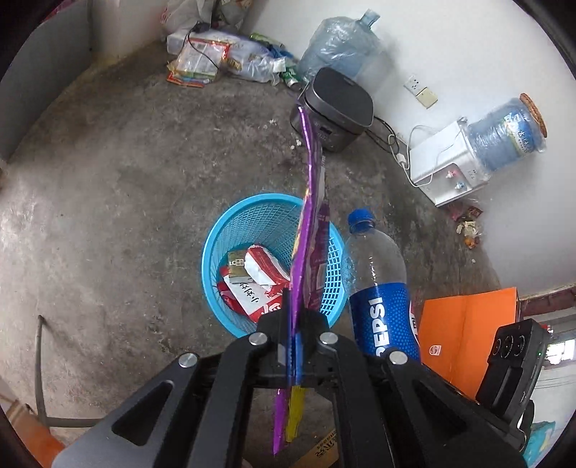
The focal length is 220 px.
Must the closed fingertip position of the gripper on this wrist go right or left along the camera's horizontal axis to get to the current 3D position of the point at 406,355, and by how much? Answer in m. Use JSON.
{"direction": "right", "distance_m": 0.043}

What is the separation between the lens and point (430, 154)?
834 mm

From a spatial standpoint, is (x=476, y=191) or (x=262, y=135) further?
(x=476, y=191)

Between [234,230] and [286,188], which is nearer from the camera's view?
[234,230]

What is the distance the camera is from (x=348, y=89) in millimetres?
587

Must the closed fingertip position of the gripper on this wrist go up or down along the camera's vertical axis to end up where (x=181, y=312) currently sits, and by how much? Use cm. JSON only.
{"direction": "down", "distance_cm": 12.1}

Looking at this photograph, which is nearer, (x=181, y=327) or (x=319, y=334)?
(x=319, y=334)

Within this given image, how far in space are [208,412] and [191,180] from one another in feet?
1.825

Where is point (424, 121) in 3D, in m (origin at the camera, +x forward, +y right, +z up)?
(0.841, 0.685, 0.611)

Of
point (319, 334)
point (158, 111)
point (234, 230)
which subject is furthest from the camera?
point (158, 111)

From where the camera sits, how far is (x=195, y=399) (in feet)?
0.170

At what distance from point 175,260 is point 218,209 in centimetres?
16.4

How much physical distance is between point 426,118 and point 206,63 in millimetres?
1018

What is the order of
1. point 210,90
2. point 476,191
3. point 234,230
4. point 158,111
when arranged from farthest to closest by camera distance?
1. point 476,191
2. point 210,90
3. point 158,111
4. point 234,230

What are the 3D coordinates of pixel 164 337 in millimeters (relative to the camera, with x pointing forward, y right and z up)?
(402, -277, -211)

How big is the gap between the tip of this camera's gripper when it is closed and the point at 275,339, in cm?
4.9

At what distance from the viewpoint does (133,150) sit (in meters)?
0.452

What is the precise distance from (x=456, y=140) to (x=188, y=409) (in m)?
1.114

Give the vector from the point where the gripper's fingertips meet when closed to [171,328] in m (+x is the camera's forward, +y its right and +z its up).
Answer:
(0.283, -0.261, -0.157)

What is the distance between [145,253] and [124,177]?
21.4 centimetres

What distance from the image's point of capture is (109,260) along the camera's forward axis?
1.256 feet

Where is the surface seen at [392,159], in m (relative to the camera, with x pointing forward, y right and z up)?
(0.897, 0.478, 0.385)

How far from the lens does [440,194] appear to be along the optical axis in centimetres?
91.0

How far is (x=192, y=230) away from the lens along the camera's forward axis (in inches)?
19.08

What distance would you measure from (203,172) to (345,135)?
1.411ft

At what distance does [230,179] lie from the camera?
1.814ft

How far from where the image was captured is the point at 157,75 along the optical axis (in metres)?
0.517
